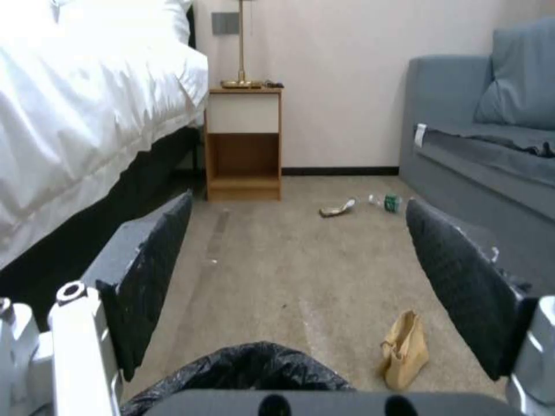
Find the distance between the spot at [341, 75] and the camera. Use feet. Just the number.
6.0
Find the distance between the spot at [328, 40] and the camera. Use feet. Just the number.
5.8
How do the spot at [312, 143] and the spot at [115, 86] compare, which is closer to the camera?
spot at [115, 86]
